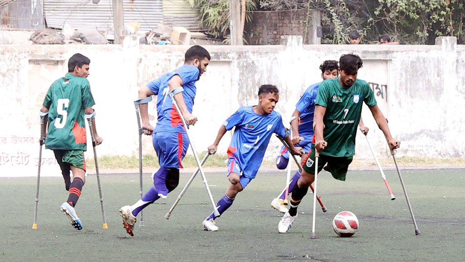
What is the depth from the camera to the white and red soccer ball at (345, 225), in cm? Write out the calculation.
Opposite edges: (332, 224), (358, 224)
True span across the view ≈ 24.2 cm
Apparent span = 358 - 332 = 26 px
Focal length ≈ 1360 px
Distance = focal length × true span / apparent span = 1360 × 24.2 / 26 = 1265.8 cm
